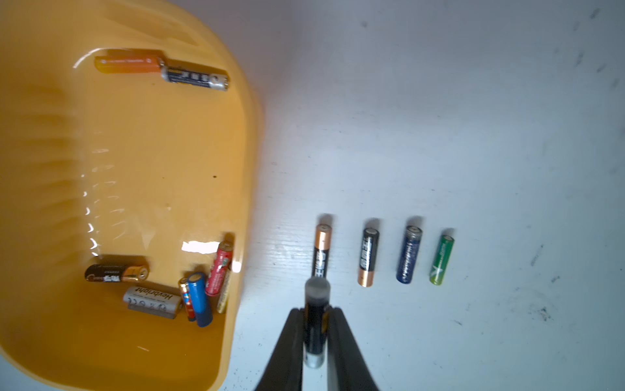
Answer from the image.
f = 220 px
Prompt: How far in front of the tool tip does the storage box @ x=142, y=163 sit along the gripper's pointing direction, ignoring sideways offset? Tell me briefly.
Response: Roughly 10.3 cm.

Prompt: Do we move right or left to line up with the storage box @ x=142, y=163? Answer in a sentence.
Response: I'd say left.

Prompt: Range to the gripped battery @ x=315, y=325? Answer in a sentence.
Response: It's about 8.6 cm away.

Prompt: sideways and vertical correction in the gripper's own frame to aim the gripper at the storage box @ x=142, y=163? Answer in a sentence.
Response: It's 13.7 cm to the left and 3.1 cm up in the gripper's frame.

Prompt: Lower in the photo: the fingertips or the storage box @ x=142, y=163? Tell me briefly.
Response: The fingertips are lower in the photo.

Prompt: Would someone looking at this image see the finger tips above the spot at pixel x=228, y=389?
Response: Yes.

